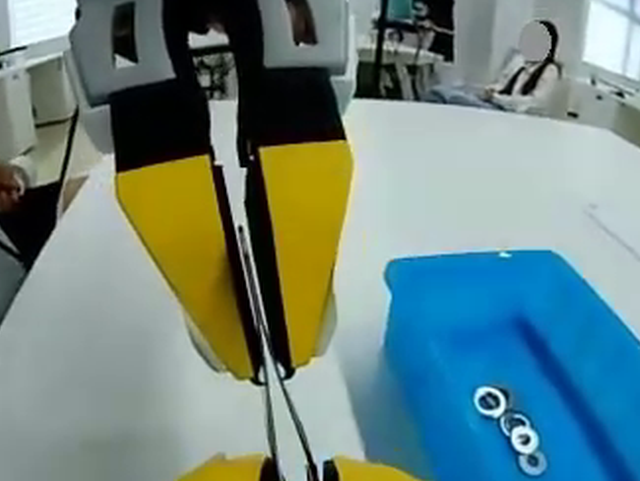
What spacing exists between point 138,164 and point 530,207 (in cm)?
43.2

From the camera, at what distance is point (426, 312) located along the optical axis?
9.11 inches

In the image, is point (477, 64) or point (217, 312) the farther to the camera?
point (477, 64)

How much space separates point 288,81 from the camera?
9.4cm

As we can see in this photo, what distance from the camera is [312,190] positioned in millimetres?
87

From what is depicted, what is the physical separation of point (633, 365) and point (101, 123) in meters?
0.24

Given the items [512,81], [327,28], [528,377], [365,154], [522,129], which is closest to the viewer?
[327,28]

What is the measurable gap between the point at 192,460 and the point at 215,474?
3.64 inches

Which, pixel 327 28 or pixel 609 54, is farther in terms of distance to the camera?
pixel 609 54

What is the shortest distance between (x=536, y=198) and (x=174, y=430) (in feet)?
1.47

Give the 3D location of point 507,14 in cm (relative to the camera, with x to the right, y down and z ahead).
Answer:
(196.6, -239.5, 360.0)

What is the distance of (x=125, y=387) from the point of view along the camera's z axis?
0.19m

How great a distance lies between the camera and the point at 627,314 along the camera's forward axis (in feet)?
0.88

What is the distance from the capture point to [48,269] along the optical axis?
0.27 m

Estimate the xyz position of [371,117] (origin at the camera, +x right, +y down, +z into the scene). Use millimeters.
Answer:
(89, -212, 693)

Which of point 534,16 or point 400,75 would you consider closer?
point 400,75

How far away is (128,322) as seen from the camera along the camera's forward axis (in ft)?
0.77

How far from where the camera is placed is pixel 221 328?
0.08 m

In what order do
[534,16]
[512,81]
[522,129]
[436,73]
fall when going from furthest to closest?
[534,16], [436,73], [512,81], [522,129]

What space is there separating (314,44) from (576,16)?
4.87m

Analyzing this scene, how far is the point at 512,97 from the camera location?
1996mm

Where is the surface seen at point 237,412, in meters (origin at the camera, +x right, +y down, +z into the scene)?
(-0.040, 0.083, 0.186)

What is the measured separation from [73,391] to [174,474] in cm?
7.7
